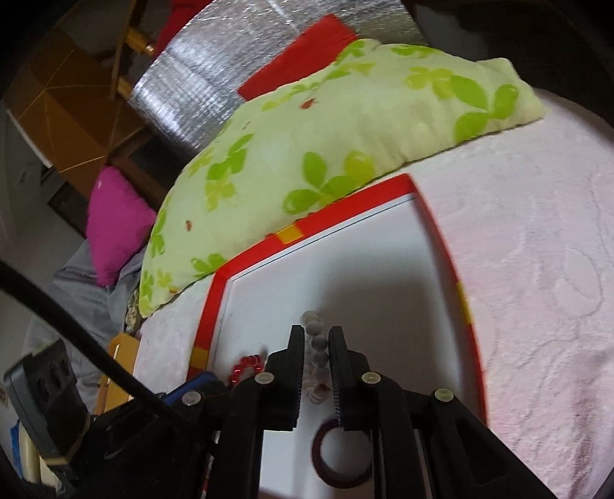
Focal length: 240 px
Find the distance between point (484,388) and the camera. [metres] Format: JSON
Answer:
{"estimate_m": 0.073}
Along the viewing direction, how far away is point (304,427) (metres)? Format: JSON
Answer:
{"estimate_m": 0.135}
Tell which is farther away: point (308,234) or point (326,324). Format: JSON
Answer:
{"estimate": "point (308,234)"}
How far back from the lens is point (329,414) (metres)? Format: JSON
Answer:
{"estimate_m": 0.132}
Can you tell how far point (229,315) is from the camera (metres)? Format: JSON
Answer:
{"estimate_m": 0.273}
